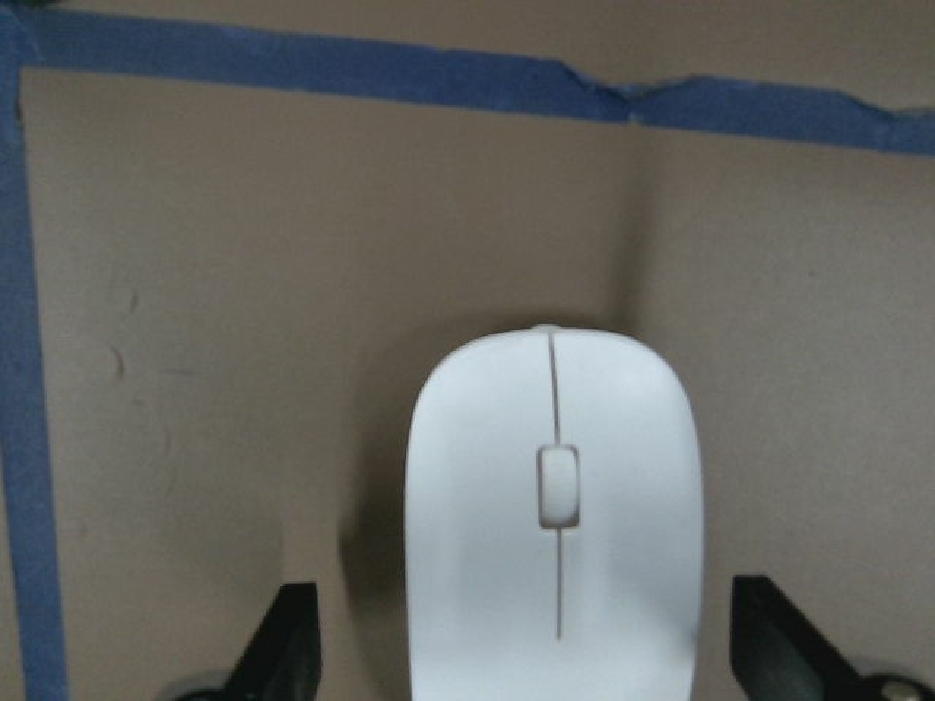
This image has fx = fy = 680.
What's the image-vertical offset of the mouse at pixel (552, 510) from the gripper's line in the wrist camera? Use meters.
0.031m up.
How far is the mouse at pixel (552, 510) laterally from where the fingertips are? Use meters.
My estimate is 0.004m to the right.
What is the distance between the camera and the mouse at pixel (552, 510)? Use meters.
It's roughly 0.128m from the lens.
